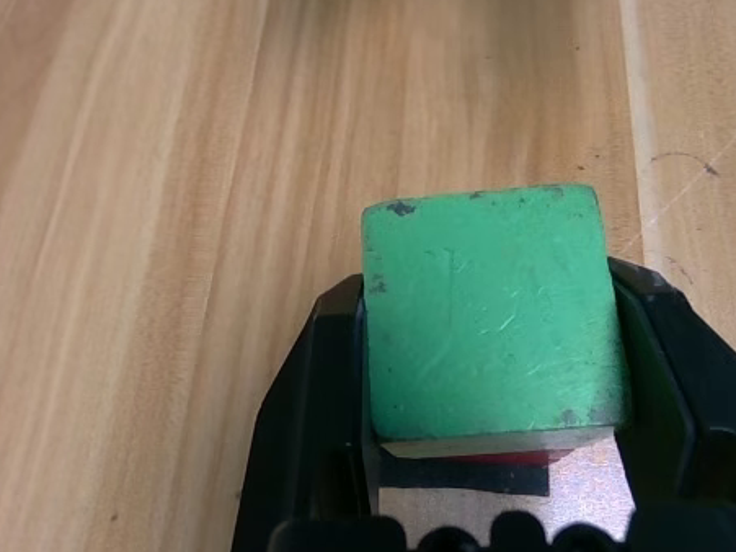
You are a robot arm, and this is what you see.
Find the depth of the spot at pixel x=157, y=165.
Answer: 0.224 meters
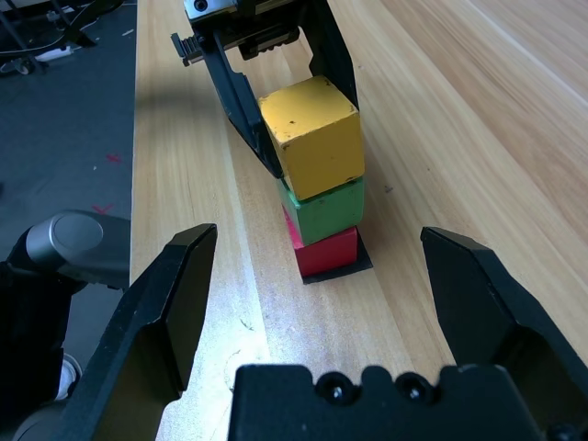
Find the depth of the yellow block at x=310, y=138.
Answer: 0.168 meters
